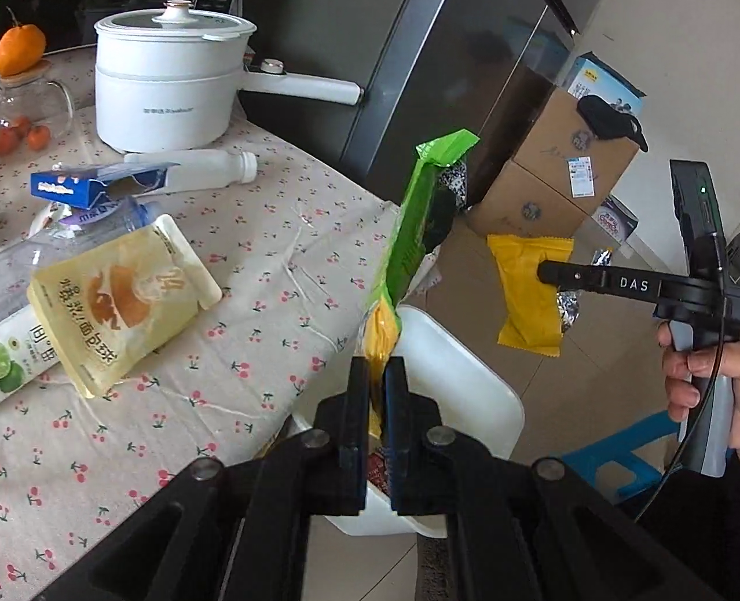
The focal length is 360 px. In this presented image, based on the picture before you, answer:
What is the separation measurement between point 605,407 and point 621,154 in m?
0.766

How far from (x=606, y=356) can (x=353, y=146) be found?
106.3 centimetres

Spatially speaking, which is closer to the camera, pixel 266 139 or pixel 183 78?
pixel 183 78

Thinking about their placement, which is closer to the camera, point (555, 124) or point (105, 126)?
point (105, 126)

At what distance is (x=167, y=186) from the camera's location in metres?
0.342

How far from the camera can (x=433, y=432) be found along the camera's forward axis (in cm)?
8.4

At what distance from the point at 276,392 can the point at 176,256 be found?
0.142 m

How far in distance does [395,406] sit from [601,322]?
140.0cm

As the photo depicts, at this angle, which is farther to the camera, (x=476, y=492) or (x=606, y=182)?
(x=606, y=182)

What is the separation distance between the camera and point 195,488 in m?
0.064

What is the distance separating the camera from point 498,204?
110.8 cm

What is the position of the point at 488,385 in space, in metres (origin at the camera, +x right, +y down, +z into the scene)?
(0.147, 0.108, 0.421)

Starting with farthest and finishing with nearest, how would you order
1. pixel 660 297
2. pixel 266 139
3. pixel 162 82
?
1. pixel 266 139
2. pixel 162 82
3. pixel 660 297

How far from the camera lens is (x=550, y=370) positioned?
0.877 metres

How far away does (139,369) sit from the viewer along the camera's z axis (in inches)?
8.80

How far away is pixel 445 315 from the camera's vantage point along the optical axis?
0.861 metres

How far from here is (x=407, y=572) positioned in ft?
1.440

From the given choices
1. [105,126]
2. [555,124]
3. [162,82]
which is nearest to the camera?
[162,82]

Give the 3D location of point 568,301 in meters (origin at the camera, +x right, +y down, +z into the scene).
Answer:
(0.151, 0.003, 0.242)

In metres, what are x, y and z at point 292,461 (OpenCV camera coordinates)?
(-0.018, 0.037, 0.074)

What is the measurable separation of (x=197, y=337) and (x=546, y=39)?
1.066 meters

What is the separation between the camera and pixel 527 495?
0.220ft

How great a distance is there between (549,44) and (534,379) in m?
0.941
